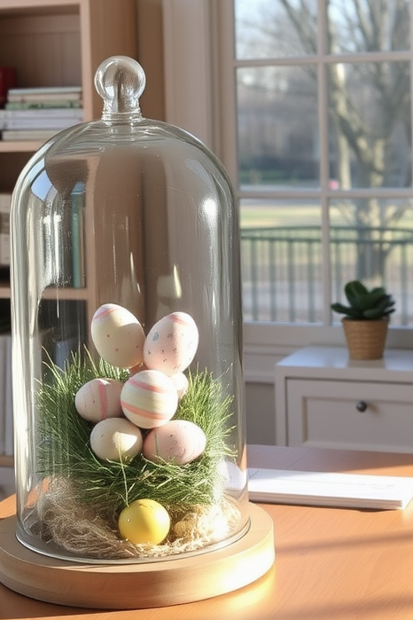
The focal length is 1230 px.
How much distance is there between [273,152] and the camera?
364 centimetres

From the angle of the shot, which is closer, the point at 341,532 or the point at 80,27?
the point at 341,532

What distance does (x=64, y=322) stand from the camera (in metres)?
1.61

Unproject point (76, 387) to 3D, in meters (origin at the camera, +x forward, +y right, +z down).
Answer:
(1.52, -0.16, 0.09)

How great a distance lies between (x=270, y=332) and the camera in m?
3.69

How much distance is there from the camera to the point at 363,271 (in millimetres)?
3590

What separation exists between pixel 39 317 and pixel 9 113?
188cm

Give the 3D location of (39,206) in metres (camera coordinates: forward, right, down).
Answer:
(1.63, -0.22, -0.14)

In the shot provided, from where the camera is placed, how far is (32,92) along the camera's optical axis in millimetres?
3379

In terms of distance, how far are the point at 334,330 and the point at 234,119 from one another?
69cm

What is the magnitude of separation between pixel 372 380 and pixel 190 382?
1788 millimetres

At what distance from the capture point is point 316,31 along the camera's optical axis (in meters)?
3.53

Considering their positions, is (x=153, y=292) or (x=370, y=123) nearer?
(x=153, y=292)

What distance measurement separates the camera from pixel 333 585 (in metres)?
1.46

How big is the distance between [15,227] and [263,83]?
2.08m

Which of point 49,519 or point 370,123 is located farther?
point 370,123

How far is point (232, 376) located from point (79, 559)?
0.34 metres

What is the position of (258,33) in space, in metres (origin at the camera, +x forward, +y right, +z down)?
(3.60, 0.15, -0.81)

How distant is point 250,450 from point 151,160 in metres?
0.65

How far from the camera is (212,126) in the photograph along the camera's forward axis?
142 inches

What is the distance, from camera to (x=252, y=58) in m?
3.61
